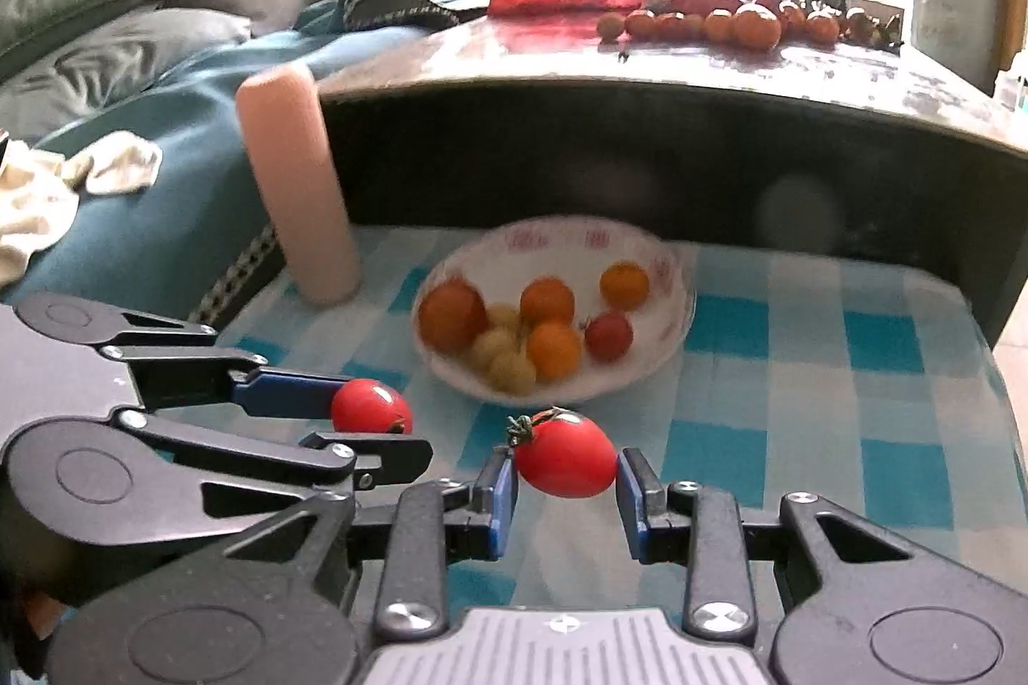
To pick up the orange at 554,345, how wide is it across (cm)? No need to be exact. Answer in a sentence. The span of the orange at 554,345 from edge to edge is 3 cm.
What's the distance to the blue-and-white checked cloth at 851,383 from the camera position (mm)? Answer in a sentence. The distance between the lens and the blue-and-white checked cloth at 851,383 is 292 mm.
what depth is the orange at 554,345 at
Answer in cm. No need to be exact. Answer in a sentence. The orange at 554,345 appears at a camera distance of 30 cm.
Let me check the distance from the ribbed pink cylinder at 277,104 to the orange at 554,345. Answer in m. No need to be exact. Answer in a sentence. Measured in 3D, the distance from the ribbed pink cylinder at 277,104 to the orange at 554,345 is 0.24 m.
